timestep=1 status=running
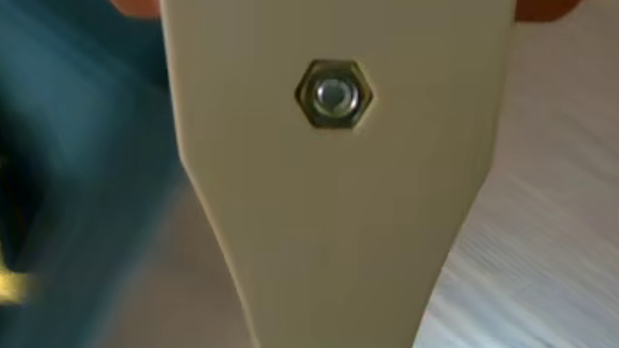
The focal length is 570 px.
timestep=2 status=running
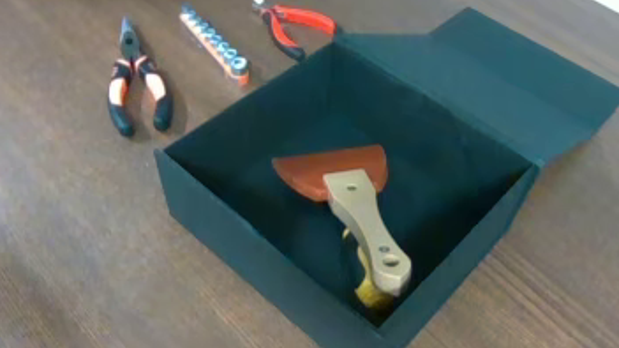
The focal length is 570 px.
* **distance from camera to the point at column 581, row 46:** 62.7 centimeters
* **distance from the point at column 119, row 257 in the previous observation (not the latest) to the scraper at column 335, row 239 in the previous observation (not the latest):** 22.3 centimeters
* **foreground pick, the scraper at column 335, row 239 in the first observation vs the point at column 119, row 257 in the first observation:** The scraper at column 335, row 239 in the first observation
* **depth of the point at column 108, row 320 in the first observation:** 28.5 centimeters
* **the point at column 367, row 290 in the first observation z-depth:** 7.0 centimeters
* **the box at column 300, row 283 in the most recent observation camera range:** 34.3 centimeters
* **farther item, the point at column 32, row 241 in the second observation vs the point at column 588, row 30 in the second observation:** The point at column 588, row 30 in the second observation
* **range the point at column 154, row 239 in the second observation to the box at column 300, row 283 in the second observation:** 15.3 centimeters
